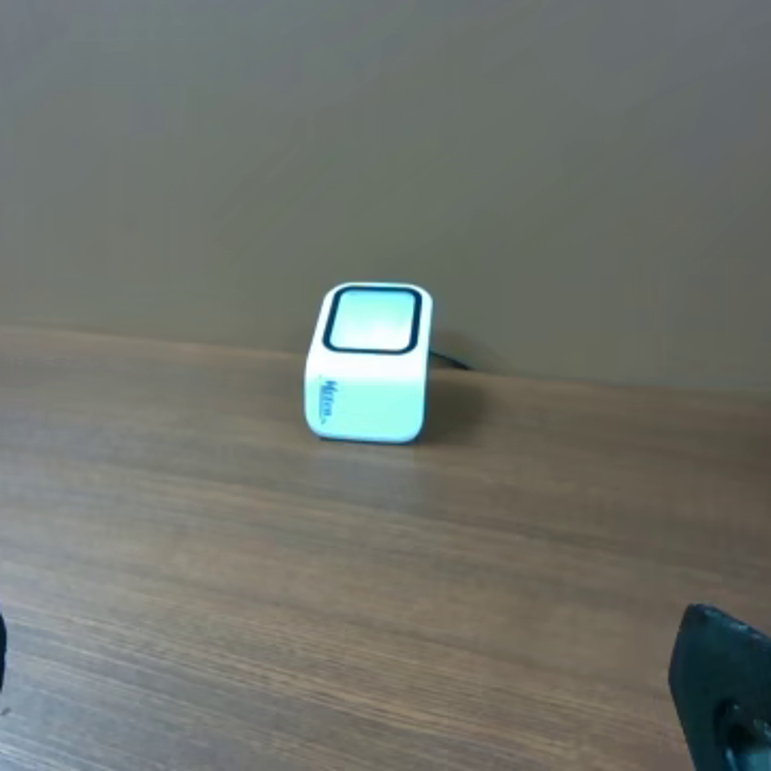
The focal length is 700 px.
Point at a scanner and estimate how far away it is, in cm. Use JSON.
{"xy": [371, 358], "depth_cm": 51.6}
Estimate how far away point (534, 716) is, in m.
0.305
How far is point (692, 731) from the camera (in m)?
0.090
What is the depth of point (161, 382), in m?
0.641
